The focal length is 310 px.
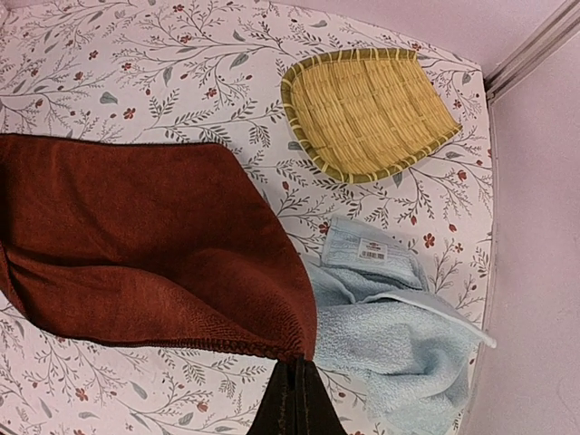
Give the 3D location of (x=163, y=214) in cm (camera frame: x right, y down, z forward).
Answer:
(-13.7, -0.1, 31.1)

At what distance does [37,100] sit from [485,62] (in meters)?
0.70

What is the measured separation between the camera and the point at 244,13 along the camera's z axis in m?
0.38

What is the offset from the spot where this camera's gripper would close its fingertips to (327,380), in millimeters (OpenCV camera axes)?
(38, 125, 207)

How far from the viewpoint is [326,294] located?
30.2 centimetres

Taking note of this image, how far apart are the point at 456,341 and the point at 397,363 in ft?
0.27

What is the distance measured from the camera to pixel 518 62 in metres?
0.34

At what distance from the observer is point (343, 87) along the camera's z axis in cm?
35.4

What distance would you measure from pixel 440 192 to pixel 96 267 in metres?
0.41

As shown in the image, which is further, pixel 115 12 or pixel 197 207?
pixel 115 12

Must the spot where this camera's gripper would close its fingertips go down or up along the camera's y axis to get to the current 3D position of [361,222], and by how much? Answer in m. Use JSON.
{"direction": "up", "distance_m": 0.045}

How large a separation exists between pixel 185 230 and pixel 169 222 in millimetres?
21

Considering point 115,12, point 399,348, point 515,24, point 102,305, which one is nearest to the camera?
point 399,348

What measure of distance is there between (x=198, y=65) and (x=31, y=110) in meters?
0.27

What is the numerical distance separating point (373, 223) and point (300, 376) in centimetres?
27.5

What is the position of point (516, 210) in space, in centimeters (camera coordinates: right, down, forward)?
(32.6, -0.7, 36.6)

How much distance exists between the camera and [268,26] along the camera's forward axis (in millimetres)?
379

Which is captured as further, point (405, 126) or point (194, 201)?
point (405, 126)

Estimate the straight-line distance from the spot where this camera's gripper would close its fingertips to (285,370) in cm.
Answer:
1.2

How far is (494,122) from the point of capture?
0.43 m

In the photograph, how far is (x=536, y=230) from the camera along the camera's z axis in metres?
0.32

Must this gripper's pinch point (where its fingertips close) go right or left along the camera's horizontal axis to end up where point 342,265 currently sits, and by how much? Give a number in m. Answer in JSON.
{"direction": "right", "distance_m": 0.050}

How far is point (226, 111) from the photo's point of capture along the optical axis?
1.139ft

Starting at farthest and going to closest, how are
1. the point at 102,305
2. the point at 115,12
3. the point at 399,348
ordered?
the point at 115,12 → the point at 102,305 → the point at 399,348

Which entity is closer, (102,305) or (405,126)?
(102,305)

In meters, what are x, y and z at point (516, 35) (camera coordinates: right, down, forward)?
(0.335, -0.268, 0.320)

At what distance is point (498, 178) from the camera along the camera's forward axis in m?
0.41
